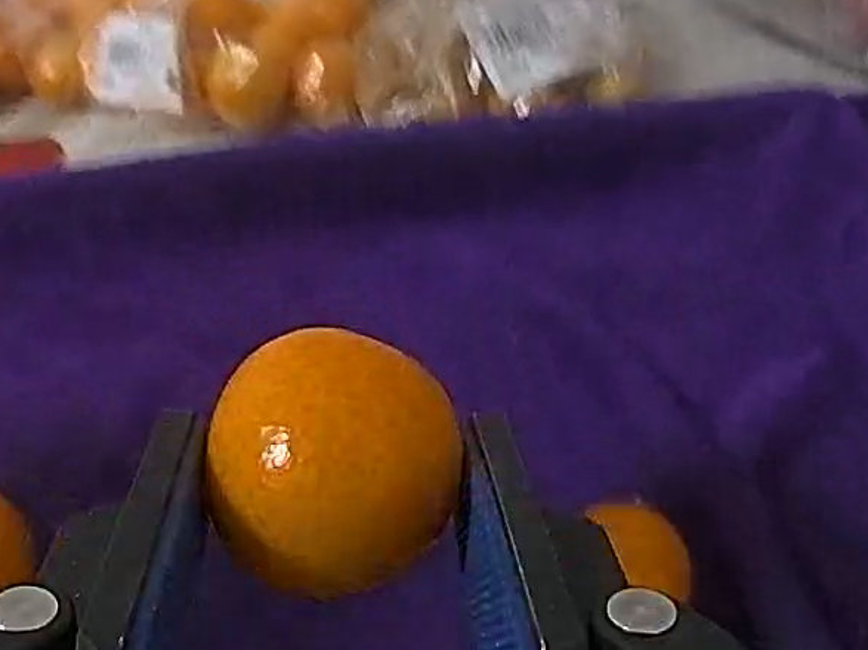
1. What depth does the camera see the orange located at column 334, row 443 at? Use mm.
Its depth is about 102 mm.
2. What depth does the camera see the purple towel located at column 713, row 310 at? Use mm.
Its depth is about 228 mm.
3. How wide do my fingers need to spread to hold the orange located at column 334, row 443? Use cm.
Something like 3.0 cm.
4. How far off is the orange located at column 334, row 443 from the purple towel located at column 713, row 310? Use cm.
~16.2 cm
